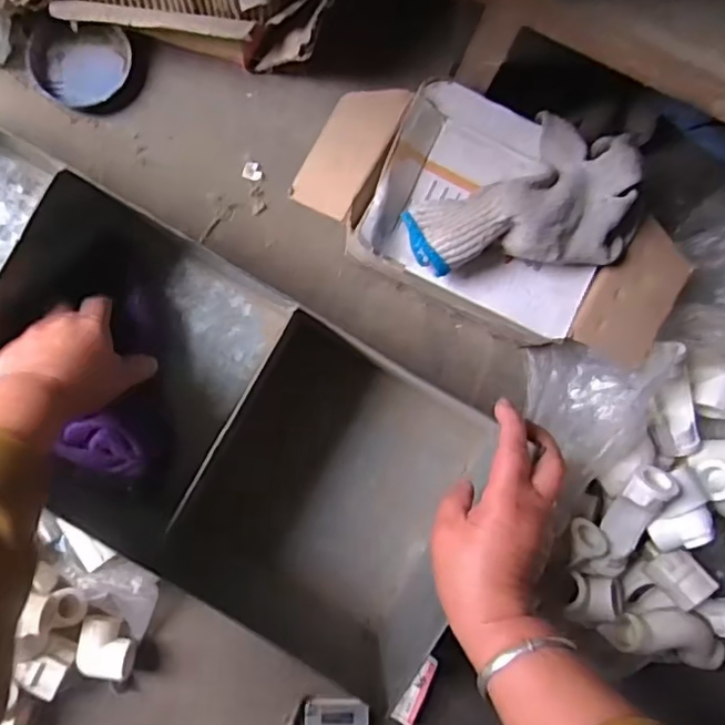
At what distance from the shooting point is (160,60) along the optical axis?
536 millimetres

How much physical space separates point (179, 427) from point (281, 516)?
0.11 meters

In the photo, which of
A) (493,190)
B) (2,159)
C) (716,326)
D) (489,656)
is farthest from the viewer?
(2,159)

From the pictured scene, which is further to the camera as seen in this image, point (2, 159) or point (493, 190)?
point (2, 159)

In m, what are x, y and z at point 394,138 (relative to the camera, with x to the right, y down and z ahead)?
(0.021, -0.154, 0.447)

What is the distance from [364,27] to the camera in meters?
0.54

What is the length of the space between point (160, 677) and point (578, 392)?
0.41 m

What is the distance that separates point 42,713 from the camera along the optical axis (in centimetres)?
52.0

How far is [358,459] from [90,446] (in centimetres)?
21.4

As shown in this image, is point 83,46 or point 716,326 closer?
point 716,326

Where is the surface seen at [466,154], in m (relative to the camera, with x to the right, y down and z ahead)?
(0.072, -0.145, 0.459)

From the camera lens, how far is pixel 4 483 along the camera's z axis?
319 millimetres

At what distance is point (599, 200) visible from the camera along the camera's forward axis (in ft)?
1.41

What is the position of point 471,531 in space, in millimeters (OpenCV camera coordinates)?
(65, 101, 395)

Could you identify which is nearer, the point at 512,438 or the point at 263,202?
the point at 512,438

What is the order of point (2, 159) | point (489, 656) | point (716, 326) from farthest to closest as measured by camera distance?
1. point (2, 159)
2. point (716, 326)
3. point (489, 656)

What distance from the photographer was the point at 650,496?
1.505 ft

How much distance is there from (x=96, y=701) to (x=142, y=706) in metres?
0.04

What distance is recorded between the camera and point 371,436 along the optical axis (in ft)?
1.80

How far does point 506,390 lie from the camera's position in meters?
0.55

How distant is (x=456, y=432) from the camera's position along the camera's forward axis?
0.54 metres

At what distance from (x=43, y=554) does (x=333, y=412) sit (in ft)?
0.85

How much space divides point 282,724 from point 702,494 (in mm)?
372
